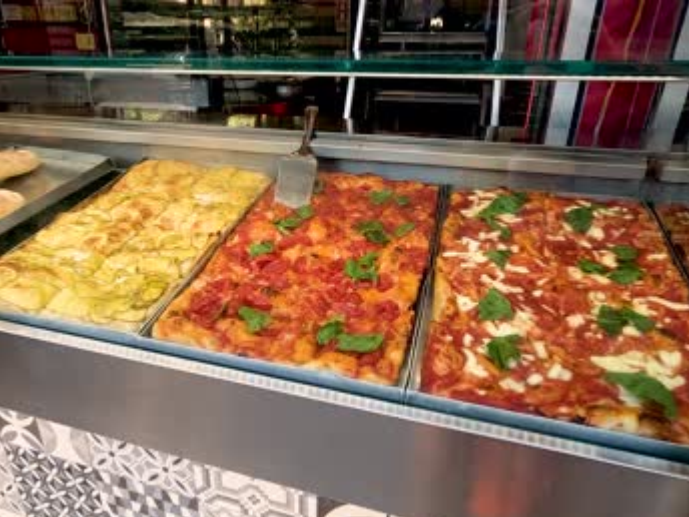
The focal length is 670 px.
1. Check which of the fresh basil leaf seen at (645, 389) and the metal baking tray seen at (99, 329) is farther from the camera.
The metal baking tray
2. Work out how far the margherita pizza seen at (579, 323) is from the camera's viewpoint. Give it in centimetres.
89.5 cm
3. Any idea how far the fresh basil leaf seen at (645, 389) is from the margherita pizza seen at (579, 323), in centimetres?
14.9 cm
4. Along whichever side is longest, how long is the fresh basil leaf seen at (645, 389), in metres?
0.087 m
